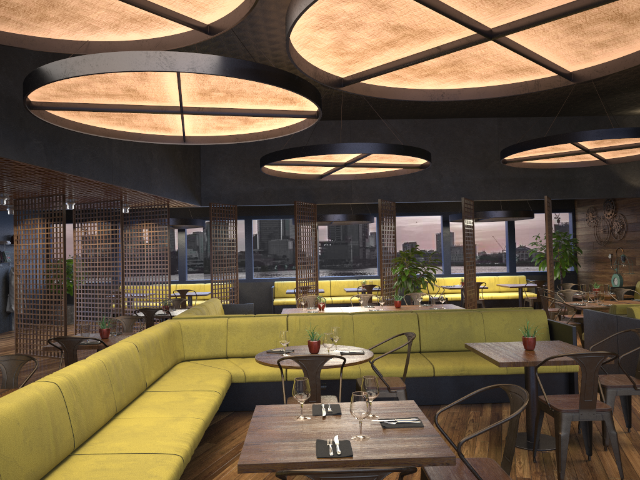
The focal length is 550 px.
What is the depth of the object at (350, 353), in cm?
475.0
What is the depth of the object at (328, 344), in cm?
450.8
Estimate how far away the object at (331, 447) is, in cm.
244.0
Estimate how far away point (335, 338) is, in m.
4.84
